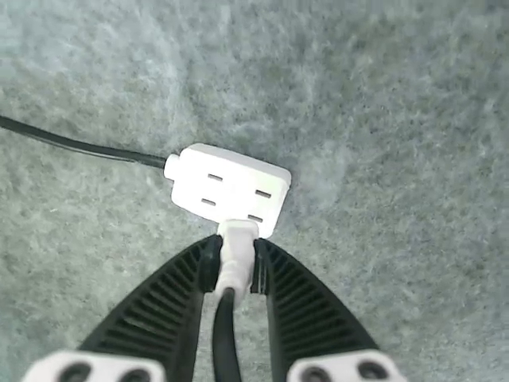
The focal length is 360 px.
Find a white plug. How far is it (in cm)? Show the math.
Location: (237, 244)
Opposite edges: (220, 263), (254, 266)
Size in pixels = √((254 − 220)² + (266 − 263)²) = 34 px
True size ≈ 1.1 cm
Depth = focal length × true size ÷ size in pixels = 360 × 1.1 ÷ 34 = 11.6 cm
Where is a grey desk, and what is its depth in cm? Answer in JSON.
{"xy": [397, 120], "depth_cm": 16.3}
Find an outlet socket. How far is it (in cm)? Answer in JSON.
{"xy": [229, 189], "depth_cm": 15.6}
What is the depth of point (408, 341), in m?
0.20
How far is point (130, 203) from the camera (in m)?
0.19
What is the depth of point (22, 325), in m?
0.21
